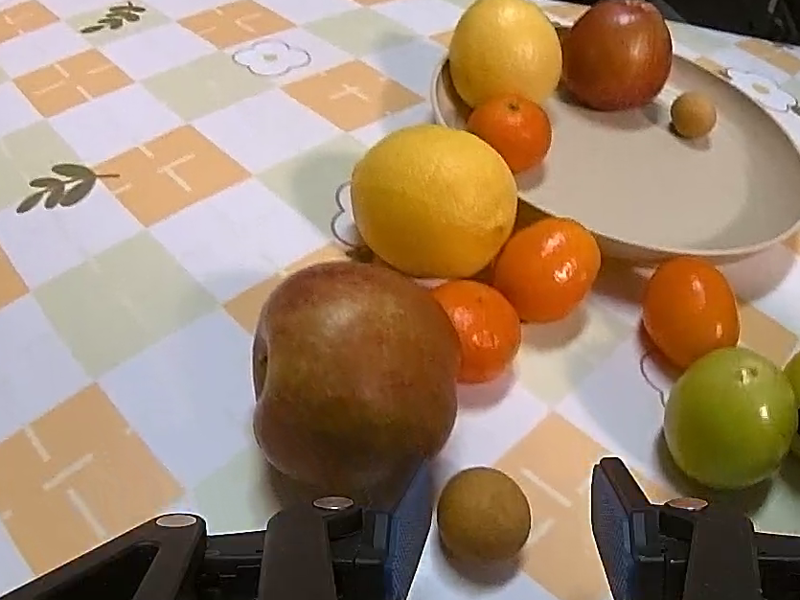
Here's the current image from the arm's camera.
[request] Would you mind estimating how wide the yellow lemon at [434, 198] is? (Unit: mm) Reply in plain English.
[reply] The span of the yellow lemon at [434, 198] from edge to edge is 59 millimeters.
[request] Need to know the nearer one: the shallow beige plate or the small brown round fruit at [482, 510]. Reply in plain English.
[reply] In the comparison between the shallow beige plate and the small brown round fruit at [482, 510], the closer to the camera is the small brown round fruit.
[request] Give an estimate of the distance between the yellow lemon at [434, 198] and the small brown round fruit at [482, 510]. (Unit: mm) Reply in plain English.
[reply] As the crow flies, the yellow lemon at [434, 198] to the small brown round fruit at [482, 510] is 107 millimeters.
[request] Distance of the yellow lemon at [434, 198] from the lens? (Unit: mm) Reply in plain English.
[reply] The distance from the camera to the yellow lemon at [434, 198] is 242 millimeters.
